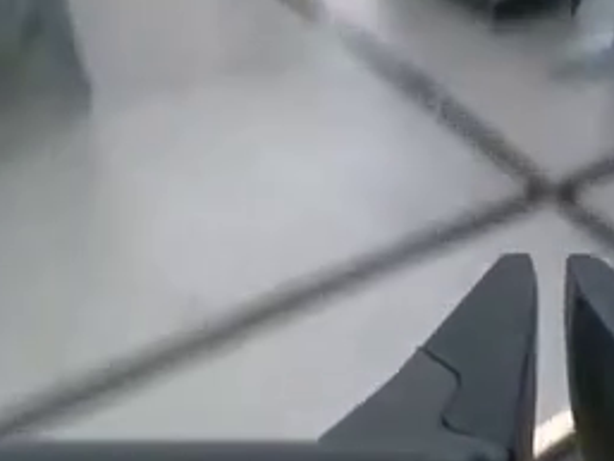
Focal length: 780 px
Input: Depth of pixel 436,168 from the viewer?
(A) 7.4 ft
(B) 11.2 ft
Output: (A) 7.4 ft
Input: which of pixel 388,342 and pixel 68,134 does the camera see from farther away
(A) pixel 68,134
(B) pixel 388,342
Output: (A) pixel 68,134
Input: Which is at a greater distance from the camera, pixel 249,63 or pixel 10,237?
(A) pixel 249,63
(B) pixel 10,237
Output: (A) pixel 249,63
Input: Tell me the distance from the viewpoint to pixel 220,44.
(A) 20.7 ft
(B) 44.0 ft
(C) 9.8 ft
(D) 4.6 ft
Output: (C) 9.8 ft
